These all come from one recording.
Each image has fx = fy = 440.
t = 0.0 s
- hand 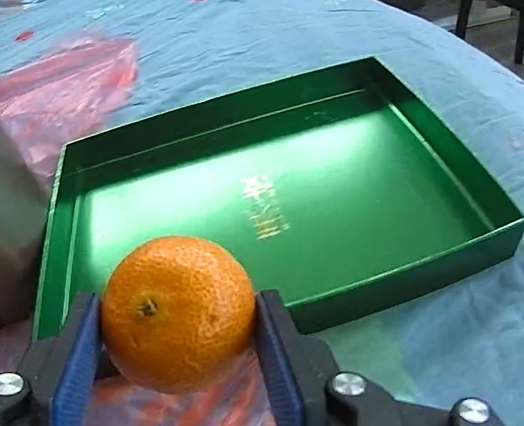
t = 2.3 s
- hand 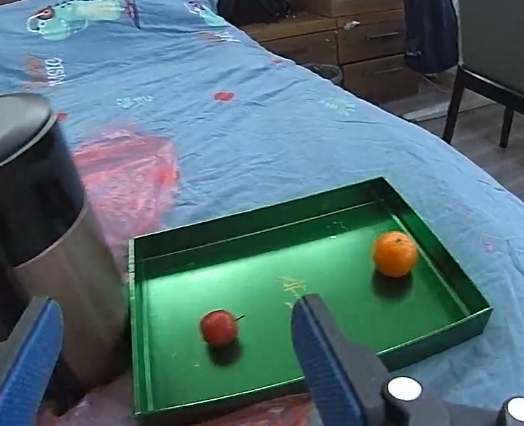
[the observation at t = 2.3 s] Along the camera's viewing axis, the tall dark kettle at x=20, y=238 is 24.5 cm out.
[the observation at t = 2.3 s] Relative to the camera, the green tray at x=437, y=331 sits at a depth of 32.0 cm.
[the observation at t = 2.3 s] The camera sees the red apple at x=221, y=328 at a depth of 35.8 cm.
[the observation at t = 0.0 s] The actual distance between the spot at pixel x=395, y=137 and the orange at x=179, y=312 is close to 28.8 cm.
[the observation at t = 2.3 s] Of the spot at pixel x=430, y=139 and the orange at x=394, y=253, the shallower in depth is the orange at x=394, y=253.
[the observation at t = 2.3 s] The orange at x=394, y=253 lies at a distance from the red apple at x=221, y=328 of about 17.3 cm.
